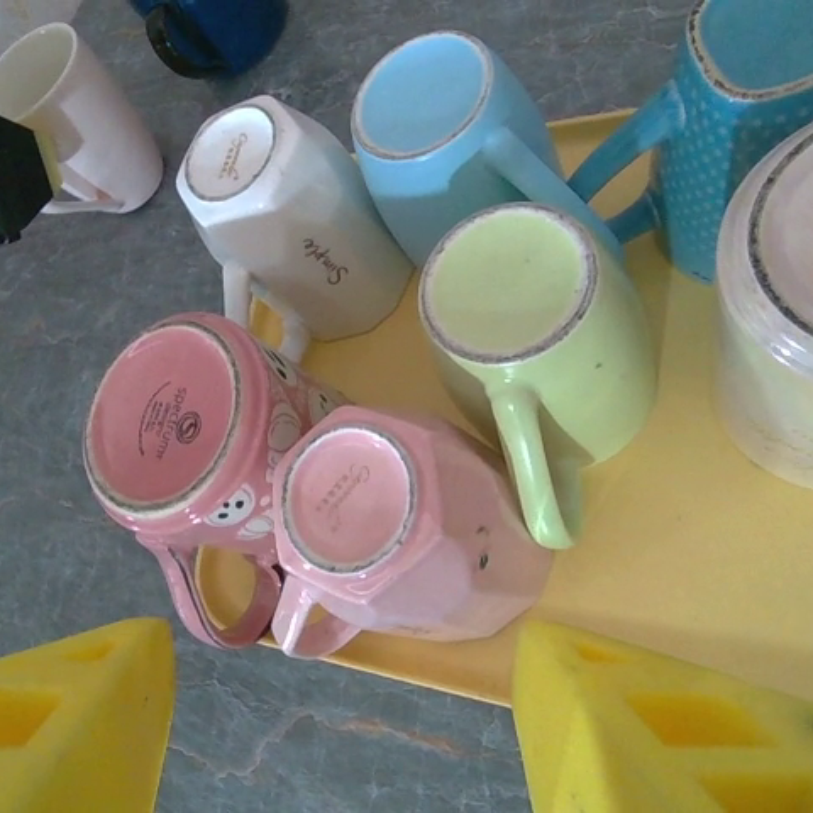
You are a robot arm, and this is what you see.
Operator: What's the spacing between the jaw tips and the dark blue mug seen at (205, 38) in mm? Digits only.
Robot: 440
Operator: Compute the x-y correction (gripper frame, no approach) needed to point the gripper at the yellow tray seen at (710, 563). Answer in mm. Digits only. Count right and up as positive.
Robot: [140, -93]
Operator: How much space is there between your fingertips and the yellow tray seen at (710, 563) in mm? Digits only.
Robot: 212
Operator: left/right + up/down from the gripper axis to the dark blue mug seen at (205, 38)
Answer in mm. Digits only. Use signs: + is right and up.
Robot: [-89, 98]
